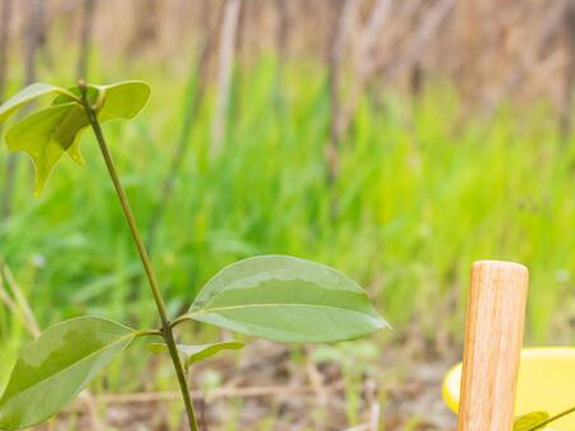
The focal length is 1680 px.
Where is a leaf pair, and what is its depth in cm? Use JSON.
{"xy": [220, 305], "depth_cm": 64.2}
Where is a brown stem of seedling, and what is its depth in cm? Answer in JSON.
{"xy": [188, 400], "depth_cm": 65.8}
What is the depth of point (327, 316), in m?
0.64
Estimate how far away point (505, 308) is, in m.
0.70
